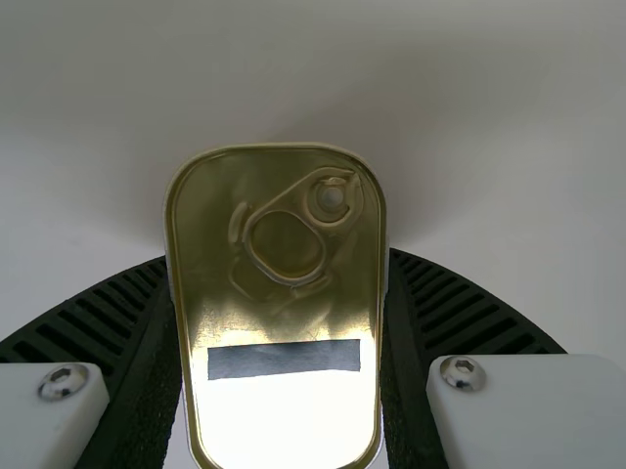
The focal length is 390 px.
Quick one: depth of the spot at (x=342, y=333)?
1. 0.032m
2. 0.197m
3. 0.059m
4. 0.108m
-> 4.
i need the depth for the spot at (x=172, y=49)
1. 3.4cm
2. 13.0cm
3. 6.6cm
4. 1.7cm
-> 2.
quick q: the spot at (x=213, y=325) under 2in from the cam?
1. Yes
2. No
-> 2.
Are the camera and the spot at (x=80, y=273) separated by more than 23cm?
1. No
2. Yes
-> 1.
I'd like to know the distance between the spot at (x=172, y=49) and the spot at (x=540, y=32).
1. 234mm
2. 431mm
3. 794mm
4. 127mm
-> 4.
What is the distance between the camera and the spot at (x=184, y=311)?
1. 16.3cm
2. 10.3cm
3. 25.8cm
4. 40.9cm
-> 2.
